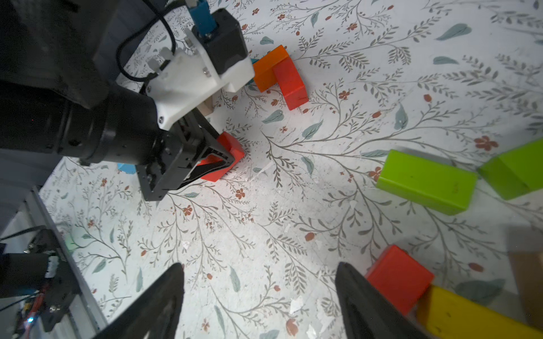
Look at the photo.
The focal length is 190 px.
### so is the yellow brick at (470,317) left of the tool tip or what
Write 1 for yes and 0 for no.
0

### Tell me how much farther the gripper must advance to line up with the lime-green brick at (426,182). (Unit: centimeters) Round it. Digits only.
7

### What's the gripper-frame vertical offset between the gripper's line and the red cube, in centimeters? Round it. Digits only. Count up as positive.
-4

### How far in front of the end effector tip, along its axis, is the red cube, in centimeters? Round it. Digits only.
3

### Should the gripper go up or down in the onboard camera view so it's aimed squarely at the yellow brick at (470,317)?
down

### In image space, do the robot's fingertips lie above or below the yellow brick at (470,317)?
above

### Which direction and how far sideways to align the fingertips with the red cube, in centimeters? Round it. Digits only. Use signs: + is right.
10

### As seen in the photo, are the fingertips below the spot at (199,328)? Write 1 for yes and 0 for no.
0

